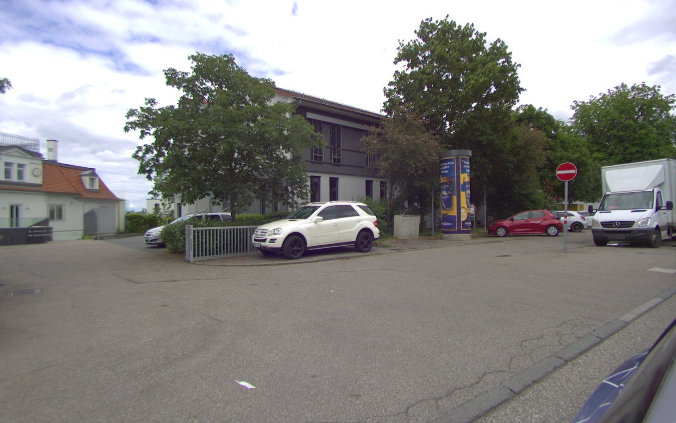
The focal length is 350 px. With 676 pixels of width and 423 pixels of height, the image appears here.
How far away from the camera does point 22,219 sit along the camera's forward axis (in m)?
31.0

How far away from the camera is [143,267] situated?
10331 millimetres

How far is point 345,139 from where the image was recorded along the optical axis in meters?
22.5

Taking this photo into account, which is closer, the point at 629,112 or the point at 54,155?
the point at 54,155

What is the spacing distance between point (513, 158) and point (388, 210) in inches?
379

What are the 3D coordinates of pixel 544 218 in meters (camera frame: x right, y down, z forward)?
(11.81, 0.61, 19.53)

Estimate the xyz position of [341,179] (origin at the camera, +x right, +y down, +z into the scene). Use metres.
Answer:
(0.49, -1.68, 22.36)

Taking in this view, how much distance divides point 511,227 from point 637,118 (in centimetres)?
3622

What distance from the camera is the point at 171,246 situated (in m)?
13.0

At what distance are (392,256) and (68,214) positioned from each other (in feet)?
123

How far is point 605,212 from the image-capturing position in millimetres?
14124

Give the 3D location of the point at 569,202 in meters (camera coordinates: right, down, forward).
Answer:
(25.54, -0.50, 37.76)

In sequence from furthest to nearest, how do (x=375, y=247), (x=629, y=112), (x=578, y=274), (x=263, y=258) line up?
(x=629, y=112)
(x=375, y=247)
(x=263, y=258)
(x=578, y=274)

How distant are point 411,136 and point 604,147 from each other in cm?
4293

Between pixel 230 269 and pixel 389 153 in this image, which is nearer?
pixel 230 269

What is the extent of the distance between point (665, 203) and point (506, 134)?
24.6 ft

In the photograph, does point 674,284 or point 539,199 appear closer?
point 674,284

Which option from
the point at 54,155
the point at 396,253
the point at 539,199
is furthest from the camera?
the point at 54,155

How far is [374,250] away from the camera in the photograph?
12.7 meters

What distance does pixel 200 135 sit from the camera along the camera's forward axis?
12.5m

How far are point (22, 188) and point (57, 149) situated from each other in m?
7.16

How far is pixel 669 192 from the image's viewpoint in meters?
14.0

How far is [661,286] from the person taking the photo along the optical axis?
6552 millimetres
